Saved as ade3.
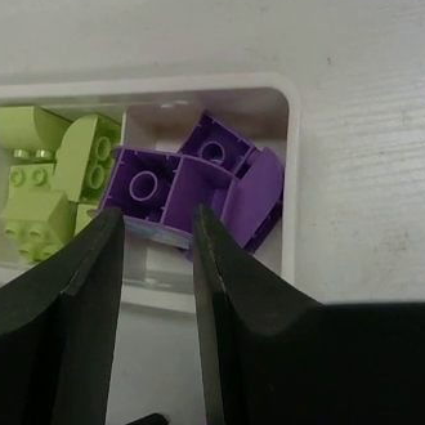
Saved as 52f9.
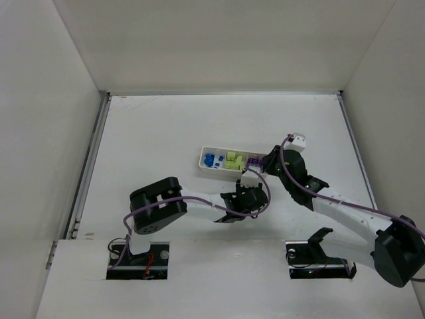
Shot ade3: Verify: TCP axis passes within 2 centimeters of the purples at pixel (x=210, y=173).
No
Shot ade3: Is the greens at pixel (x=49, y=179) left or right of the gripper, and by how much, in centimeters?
6.5 to the left
